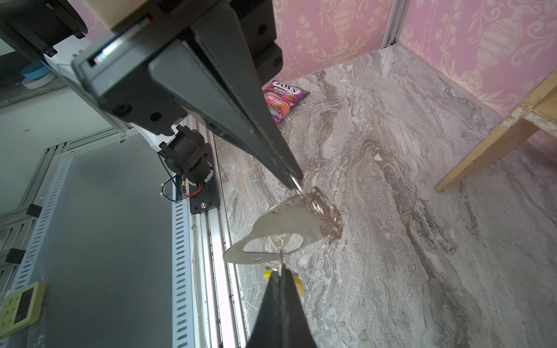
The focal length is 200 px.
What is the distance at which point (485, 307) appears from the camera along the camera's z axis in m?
0.311

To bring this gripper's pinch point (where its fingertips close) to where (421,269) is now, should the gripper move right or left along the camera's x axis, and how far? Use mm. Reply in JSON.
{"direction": "right", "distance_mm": 254}

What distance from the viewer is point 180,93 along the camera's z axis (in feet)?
0.278

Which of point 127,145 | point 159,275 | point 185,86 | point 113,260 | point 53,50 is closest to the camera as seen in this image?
point 185,86

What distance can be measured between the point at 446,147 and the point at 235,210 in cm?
52.2

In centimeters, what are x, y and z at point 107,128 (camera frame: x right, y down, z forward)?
(-61.8, -13.8, 69.7)

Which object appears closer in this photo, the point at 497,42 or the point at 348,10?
the point at 497,42

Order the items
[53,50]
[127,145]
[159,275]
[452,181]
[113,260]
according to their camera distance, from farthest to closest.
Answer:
[127,145], [113,260], [159,275], [452,181], [53,50]

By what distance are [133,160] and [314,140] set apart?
0.546 m

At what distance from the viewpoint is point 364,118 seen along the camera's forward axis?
0.549 meters

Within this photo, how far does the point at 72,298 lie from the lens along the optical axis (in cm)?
41.1

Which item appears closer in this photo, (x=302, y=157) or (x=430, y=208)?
(x=430, y=208)

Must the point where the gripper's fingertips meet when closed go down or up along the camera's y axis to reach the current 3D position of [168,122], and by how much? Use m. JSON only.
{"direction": "up", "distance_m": 0.078}

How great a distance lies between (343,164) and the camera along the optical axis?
0.483 m

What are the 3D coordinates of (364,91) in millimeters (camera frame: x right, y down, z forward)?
(262, -227, 605)

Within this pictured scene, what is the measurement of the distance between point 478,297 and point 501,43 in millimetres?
536

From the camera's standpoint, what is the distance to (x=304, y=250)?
0.394m

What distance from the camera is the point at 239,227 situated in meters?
0.439

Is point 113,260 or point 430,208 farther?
point 113,260

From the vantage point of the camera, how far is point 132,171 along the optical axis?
57.2cm

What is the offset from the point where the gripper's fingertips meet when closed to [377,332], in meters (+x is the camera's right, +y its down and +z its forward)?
(0.158, 0.195, 0.221)

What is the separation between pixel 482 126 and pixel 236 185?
62.4cm

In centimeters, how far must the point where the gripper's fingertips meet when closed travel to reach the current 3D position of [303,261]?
31.7

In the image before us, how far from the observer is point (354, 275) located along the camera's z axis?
36.0cm

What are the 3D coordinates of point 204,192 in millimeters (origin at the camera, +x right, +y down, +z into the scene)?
(-190, 53, 489)

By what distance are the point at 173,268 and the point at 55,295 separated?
26.2cm

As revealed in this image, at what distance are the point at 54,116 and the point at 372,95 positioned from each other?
101.6 cm
